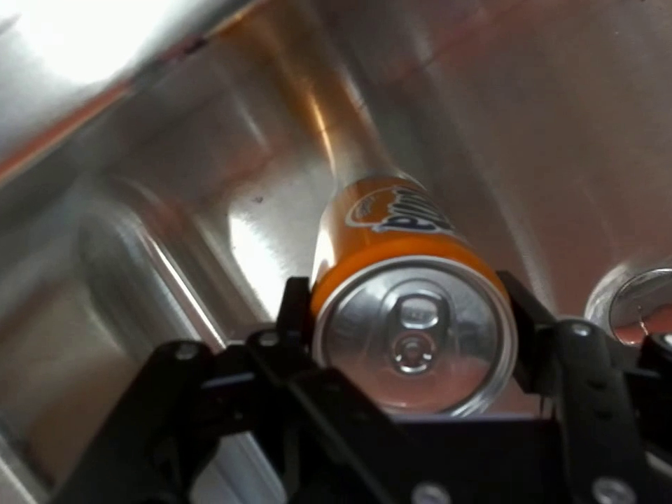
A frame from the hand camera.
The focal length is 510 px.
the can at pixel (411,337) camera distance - 6 inches
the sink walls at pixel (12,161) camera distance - 5 inches
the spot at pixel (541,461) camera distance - 3 inches
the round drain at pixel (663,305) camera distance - 10 inches
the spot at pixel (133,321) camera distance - 9 inches
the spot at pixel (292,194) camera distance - 9 inches
